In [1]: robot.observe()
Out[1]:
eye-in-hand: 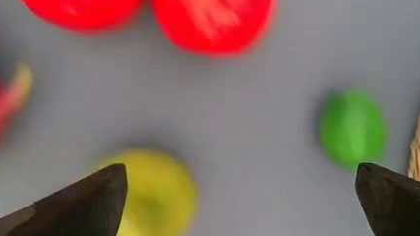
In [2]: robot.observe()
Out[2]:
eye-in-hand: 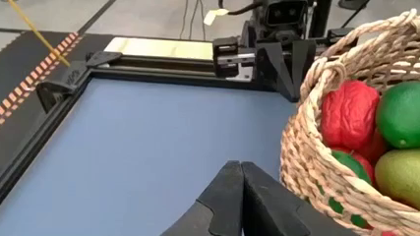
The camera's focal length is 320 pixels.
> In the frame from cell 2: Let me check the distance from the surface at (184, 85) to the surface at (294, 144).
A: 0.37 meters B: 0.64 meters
A
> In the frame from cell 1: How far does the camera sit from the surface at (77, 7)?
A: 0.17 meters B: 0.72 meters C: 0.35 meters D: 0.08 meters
A
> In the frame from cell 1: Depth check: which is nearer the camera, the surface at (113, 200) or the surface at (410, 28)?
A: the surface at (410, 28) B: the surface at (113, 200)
B
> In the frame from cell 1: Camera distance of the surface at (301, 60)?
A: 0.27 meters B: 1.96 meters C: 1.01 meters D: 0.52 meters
A
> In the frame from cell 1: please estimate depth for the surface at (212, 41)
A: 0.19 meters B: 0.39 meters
A
